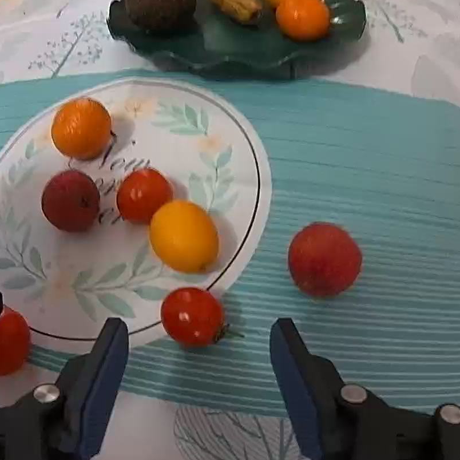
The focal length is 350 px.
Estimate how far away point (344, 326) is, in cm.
15.5
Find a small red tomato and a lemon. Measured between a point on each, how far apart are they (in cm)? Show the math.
Small red tomato: pixel (145, 190), depth ≈ 17.7 cm
Lemon: pixel (183, 232), depth ≈ 15.8 cm
Gap across the image ≈ 3.0 cm
Depth gap = 17.7 - 15.8 = 1.9 cm
Distance = sqrt(gap across the image^2 + depth gap^2) = sqrt(3.0^2 + 1.9^2) = 3.6 cm
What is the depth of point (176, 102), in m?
0.238
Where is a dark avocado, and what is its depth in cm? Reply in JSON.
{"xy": [161, 2], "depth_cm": 23.6}
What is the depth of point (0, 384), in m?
0.155
